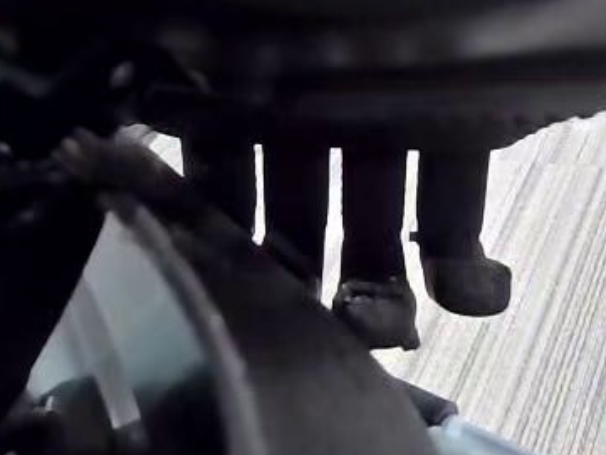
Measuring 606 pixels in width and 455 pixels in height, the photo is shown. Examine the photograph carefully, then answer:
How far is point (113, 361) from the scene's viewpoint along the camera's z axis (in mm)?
99

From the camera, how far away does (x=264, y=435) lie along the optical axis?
5.4 centimetres

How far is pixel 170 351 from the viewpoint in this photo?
0.089 meters

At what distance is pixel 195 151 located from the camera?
4.41 inches

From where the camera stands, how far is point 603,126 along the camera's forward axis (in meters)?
0.794

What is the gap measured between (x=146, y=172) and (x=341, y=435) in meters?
0.047

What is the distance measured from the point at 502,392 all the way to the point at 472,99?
629 mm

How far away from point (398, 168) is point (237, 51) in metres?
0.064

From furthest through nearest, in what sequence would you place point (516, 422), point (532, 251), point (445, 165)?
point (532, 251), point (516, 422), point (445, 165)

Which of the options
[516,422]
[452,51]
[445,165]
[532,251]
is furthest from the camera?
[532,251]

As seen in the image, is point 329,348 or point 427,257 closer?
point 329,348

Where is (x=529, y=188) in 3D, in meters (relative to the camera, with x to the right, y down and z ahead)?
(0.354, -0.058, 0.782)

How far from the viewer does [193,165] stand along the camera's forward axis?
0.372 ft

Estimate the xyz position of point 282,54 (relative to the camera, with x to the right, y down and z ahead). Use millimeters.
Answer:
(-2, -19, 58)

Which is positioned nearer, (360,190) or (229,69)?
(229,69)

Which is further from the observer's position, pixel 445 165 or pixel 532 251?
pixel 532 251

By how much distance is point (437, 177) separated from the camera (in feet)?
0.375

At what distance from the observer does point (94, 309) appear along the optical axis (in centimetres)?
9.8

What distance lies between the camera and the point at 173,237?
0.071 meters

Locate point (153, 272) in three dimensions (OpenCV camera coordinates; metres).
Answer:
(-0.022, 0.007, 0.075)

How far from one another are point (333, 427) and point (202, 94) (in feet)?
0.148
